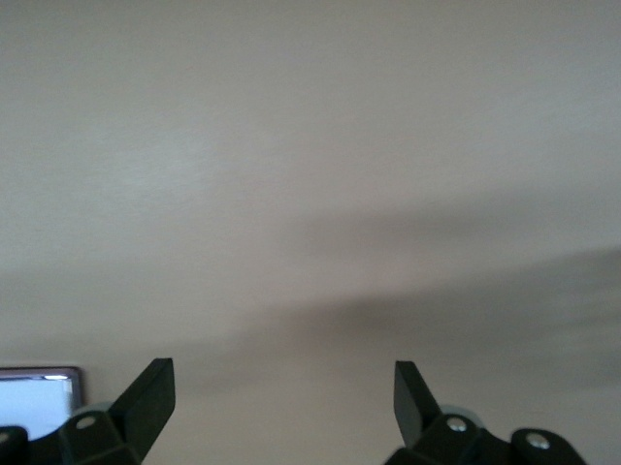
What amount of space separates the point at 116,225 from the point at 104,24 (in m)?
0.140

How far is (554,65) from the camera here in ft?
0.830

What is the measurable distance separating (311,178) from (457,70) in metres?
0.124

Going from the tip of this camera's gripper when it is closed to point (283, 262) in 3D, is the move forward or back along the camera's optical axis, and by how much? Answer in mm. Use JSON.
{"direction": "forward", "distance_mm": 109}

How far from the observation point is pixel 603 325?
0.271 meters

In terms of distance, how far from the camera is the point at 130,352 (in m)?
0.283

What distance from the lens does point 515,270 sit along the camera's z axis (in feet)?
0.881

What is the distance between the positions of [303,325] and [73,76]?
242 mm

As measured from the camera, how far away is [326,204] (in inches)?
10.53

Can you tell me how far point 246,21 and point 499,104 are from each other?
182 millimetres

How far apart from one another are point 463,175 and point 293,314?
157 millimetres

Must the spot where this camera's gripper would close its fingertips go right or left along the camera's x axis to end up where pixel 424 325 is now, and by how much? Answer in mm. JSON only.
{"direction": "right", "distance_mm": 93}

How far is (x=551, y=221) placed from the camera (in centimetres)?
26.4

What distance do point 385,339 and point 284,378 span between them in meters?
0.081

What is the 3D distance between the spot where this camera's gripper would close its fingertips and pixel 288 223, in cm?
12.6

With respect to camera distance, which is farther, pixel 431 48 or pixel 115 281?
pixel 115 281

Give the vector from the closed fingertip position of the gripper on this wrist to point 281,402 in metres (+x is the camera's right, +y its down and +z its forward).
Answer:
(-0.013, 0.069, 0.120)

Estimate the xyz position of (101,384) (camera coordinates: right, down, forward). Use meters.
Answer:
(-0.163, 0.116, 0.287)

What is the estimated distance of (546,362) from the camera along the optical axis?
0.275 meters

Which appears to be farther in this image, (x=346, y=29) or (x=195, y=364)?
(x=195, y=364)

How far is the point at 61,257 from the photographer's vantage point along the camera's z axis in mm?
277

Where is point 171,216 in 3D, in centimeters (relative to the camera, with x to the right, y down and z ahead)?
(-10.3, -1.3, 27.1)

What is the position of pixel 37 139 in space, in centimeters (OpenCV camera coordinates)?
(-19.8, -6.9, 26.8)

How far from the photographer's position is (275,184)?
0.267 m

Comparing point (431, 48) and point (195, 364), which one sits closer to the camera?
point (431, 48)
